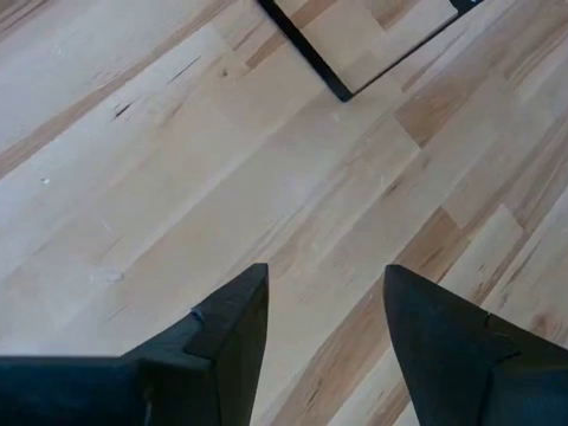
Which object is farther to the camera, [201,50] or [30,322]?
[201,50]

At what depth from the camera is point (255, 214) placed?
275mm

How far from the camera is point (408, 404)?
0.981 ft

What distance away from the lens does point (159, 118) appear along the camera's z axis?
262mm

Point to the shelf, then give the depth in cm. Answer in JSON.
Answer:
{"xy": [367, 34], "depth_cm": 31.1}

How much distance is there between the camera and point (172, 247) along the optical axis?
25.8 cm

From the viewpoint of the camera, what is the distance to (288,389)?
273 millimetres

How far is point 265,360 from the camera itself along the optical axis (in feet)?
0.887

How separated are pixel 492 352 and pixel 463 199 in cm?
29.7

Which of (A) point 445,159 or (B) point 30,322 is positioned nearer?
(B) point 30,322

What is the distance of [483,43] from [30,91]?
0.366 metres

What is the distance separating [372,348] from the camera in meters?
0.293

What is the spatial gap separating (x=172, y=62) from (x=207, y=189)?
91 millimetres

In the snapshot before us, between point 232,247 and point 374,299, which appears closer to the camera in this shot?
point 232,247

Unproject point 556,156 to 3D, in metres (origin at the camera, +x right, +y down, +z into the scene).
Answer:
(0.266, -0.055, 0.361)

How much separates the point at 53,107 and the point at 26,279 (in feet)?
0.353

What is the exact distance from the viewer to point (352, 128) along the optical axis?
0.989 feet

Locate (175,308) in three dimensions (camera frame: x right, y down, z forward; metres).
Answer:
(-0.072, 0.063, 0.256)
